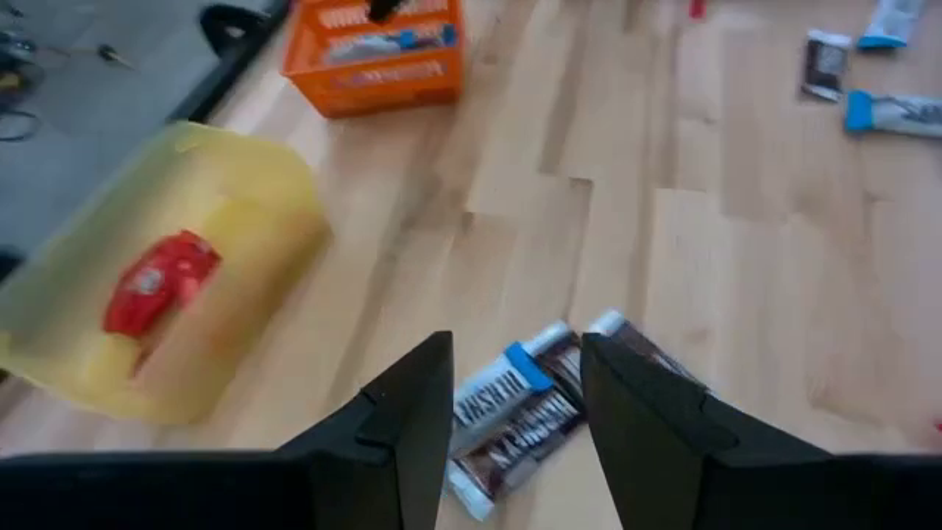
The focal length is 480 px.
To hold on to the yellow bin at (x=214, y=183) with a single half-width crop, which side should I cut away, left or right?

right

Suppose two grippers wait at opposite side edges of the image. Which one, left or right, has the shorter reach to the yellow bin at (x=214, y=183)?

left

